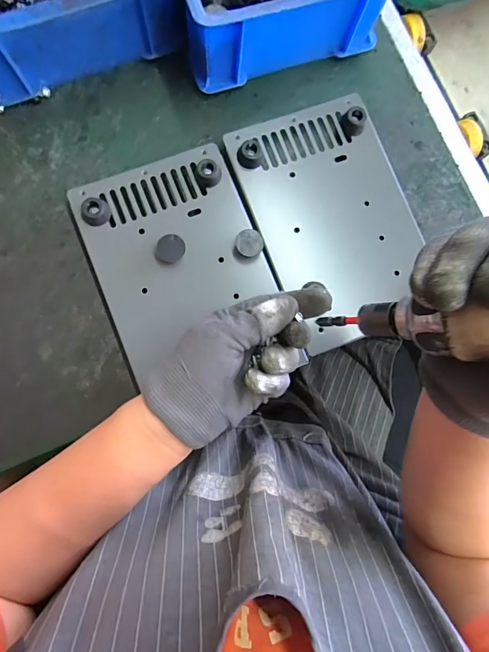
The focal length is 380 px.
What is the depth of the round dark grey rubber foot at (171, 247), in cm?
34.5
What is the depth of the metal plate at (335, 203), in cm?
36.1
